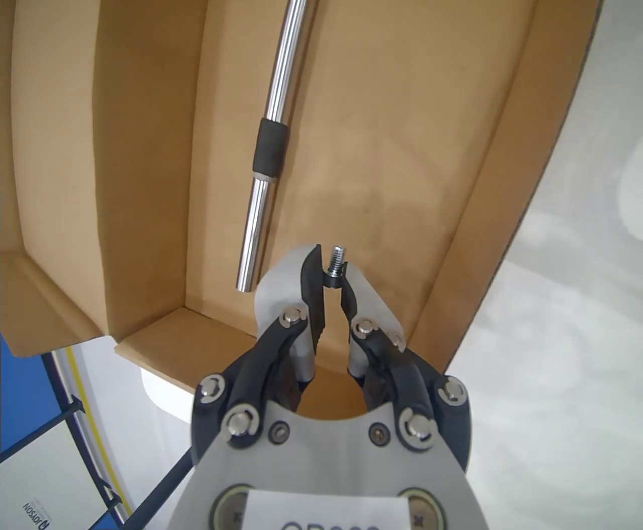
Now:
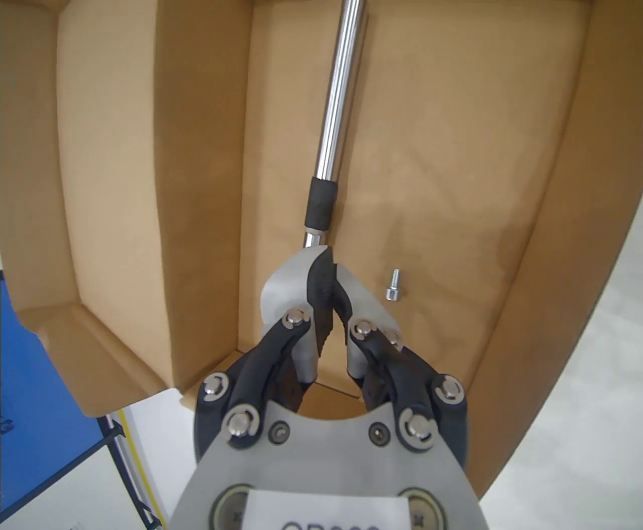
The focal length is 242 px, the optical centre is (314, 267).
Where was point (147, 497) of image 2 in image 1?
[106, 471]
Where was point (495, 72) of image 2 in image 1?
[449, 23]
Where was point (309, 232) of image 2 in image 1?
[257, 177]
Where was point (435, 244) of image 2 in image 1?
[381, 198]
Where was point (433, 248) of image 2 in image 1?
[379, 202]
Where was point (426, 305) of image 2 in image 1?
[369, 261]
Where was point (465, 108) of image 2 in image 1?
[417, 58]
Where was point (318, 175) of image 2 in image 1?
[268, 117]
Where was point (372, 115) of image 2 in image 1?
[327, 58]
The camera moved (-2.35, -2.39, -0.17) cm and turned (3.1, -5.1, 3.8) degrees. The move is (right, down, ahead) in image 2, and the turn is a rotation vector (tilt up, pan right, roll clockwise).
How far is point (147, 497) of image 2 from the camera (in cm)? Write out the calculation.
Match in image 1: (106, 471)
Lens distortion: too large to triangulate
Depth by eye: about 194.6 cm
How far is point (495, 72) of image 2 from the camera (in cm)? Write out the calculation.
Match in image 1: (449, 23)
Lens distortion: too large to triangulate
Depth by eye: about 11.9 cm
